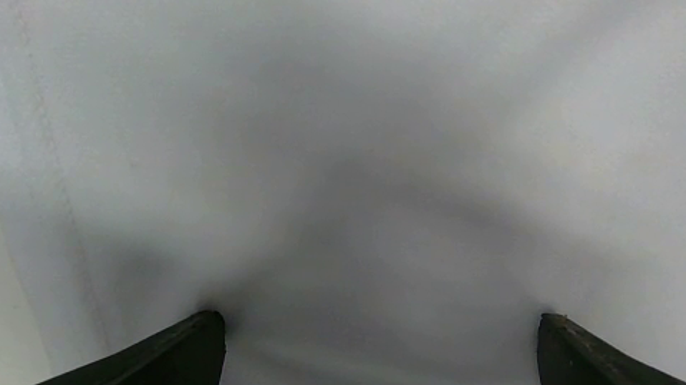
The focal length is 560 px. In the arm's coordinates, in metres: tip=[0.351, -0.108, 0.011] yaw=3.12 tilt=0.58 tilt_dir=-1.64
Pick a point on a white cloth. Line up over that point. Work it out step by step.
White cloth: pixel (408, 172)
Going straight down, the gripper lands at: (377, 323)
Gap right in the picture ~ 0.009 m
Gap up in the picture ~ 0.041 m
Picture right, in the arm's axes = (cos(yaw), sin(yaw)) = (cos(3.12), sin(3.12)) = (-1.000, 0.022)
Picture up, in the arm's axes = (-sin(yaw), cos(yaw)) = (-0.022, -1.000)
Move = gap right * picture right + gap up * picture up = 0.009 * (-1.000, 0.022) + 0.041 * (-0.022, -1.000) = (-0.010, -0.041) m
Goal = tip + move = (0.351, -0.108) + (-0.010, -0.041) = (0.341, -0.149) m
Length of the move = sqrt((-0.010)**2 + (-0.041)**2) = 0.042 m
Lined up already (within 0.02 m)? 0.042 >= 0.02, so no
